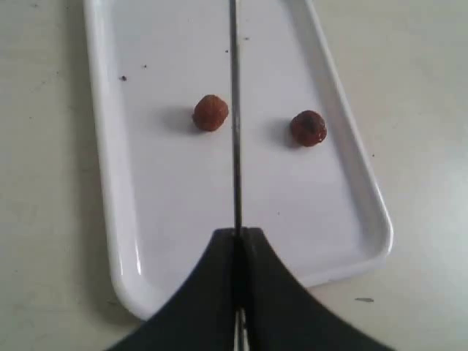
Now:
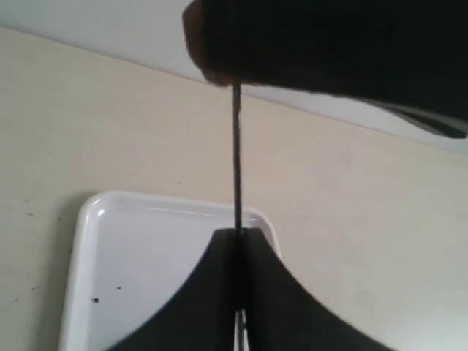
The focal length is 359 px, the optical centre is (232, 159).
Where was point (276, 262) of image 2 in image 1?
on the gripper
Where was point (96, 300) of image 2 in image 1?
[124, 78]
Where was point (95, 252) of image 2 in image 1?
[112, 36]
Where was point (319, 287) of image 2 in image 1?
[367, 58]
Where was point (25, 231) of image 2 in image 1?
[34, 21]
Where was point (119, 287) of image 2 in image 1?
[145, 66]
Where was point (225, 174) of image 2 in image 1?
out of view
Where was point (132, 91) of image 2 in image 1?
out of view
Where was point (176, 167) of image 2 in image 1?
out of view
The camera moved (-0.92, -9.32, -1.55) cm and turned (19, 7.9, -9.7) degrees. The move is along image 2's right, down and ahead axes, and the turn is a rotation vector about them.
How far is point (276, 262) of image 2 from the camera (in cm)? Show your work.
In image 1: it moves with the camera, so can't triangulate
Depth ≈ 9.2 cm
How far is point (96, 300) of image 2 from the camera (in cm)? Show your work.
In image 1: (124, 78)
Lens distortion: small
With the camera's turn undone = (124, 78) rotated by (-19, -7.9, 9.7) degrees = (77, 175)
Disparity in y = 175 - 300 = -125 px
Pixels from centre = 175 - 159 = 16 px
Depth = (focal length · move down - pixels from centre · move ahead) / disparity = (359 · (-9.32) - 16 · (-1.55)) / (-125) = (-3345.88 - (-24.8)) / (-125) = -3321.08 / (-125) = 26.6 cm
